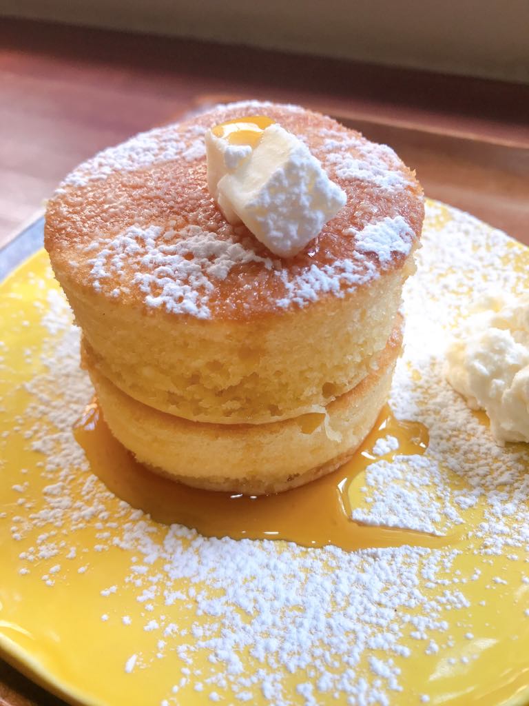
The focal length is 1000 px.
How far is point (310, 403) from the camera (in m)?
0.281
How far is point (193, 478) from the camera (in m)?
0.295
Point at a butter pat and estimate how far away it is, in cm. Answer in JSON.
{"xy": [271, 186], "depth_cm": 25.8}
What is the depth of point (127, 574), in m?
0.270
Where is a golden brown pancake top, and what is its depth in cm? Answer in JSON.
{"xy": [214, 260], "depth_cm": 26.9}
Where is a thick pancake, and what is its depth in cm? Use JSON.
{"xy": [224, 280], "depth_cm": 26.5}
